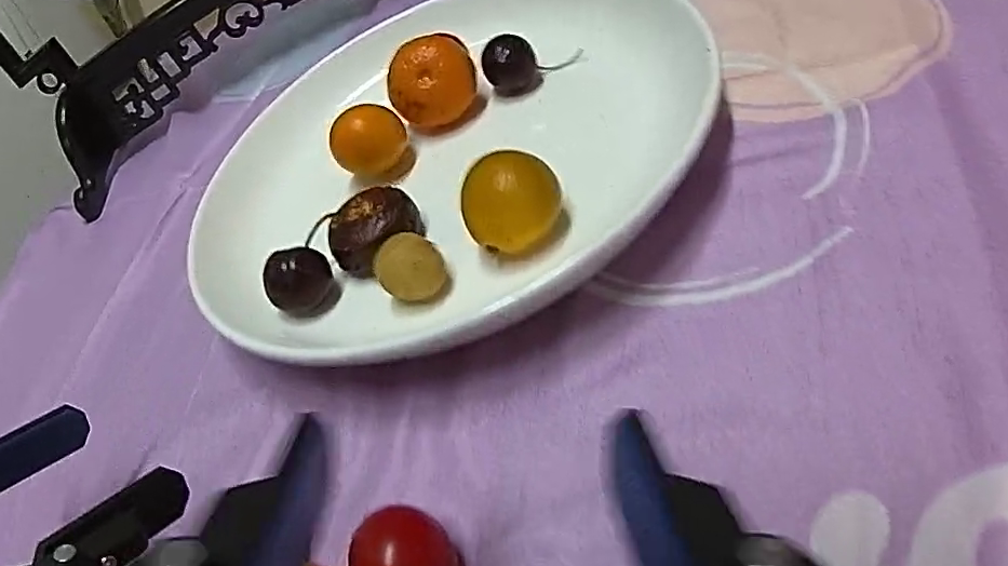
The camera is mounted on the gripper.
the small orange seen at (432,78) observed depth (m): 0.306
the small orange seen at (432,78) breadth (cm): 4.3
